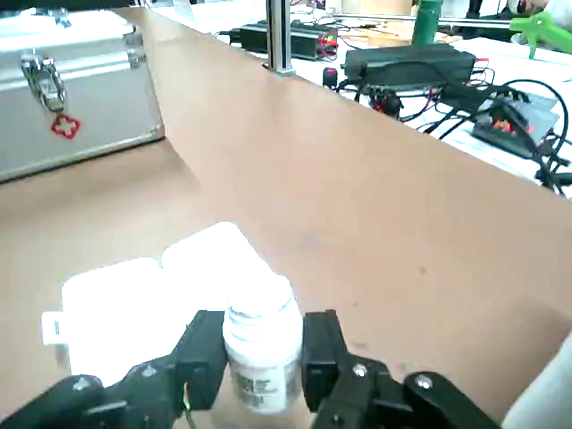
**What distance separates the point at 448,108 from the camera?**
About 620 millimetres

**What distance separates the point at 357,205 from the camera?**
About 399 millimetres

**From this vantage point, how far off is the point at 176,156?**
About 491 millimetres

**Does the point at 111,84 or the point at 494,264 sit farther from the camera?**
The point at 111,84

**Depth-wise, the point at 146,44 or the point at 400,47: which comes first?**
The point at 400,47

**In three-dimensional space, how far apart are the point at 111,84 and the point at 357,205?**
About 352 millimetres

